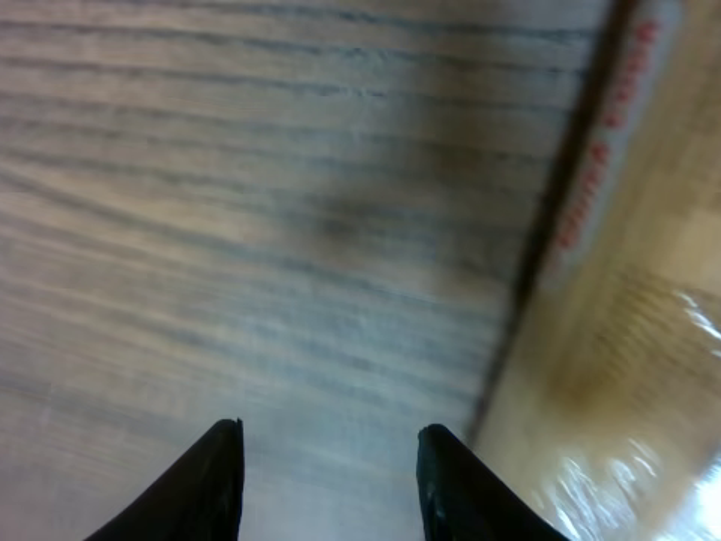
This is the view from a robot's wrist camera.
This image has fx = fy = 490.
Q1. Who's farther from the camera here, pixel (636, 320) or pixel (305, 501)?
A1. pixel (305, 501)

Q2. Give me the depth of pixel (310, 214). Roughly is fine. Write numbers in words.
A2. four inches

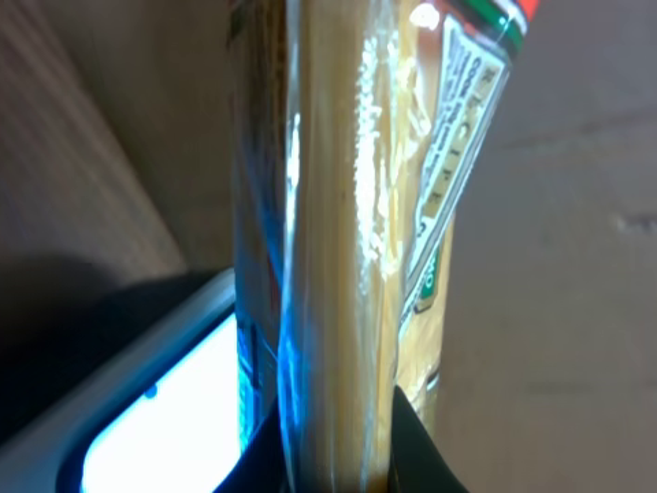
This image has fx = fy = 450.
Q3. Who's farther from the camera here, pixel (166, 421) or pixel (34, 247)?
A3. pixel (34, 247)

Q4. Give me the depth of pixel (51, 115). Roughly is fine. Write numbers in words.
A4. seven inches

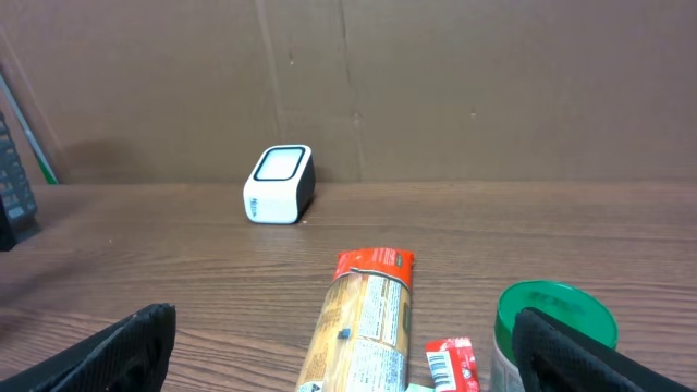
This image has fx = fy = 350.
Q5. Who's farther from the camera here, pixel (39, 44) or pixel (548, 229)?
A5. pixel (39, 44)

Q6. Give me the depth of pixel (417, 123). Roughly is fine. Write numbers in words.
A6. twenty-three inches

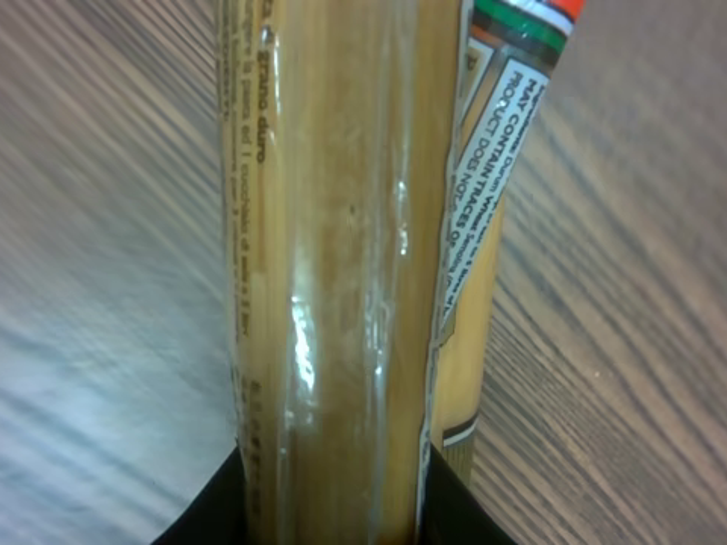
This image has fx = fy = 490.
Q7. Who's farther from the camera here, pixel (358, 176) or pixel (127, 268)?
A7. pixel (127, 268)

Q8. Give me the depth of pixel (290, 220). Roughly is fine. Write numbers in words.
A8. three inches

